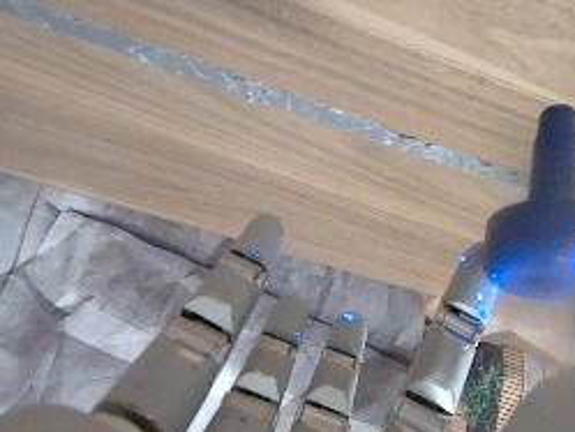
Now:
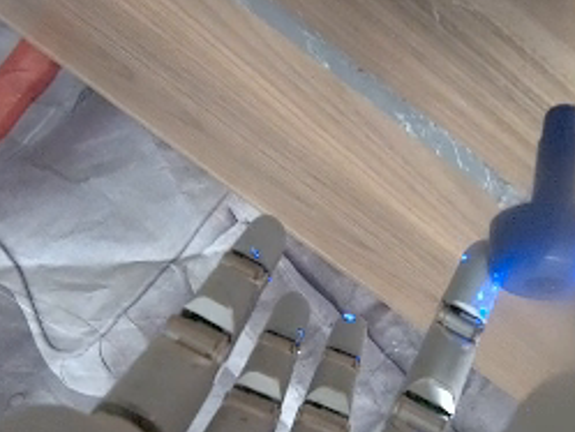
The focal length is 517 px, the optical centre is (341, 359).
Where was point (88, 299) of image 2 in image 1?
out of view
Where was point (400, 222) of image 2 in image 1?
[192, 152]
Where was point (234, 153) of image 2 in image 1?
[22, 144]
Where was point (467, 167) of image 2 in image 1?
[207, 76]
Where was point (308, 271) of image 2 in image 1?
[146, 234]
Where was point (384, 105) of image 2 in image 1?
[113, 44]
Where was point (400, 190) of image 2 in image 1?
[174, 121]
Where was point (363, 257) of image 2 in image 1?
[185, 200]
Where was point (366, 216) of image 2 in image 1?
[162, 158]
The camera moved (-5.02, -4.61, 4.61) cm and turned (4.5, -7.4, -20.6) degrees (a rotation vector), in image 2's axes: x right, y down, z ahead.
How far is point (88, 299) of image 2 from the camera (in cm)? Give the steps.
Same point in image 1: out of view, so can't triangulate
Depth by eye: about 46.1 cm
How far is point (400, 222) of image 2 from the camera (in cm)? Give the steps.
Same point in image 1: (192, 152)
Lens distortion: small, but non-square pixels can throw off triangulation
Depth by eye: about 35.9 cm
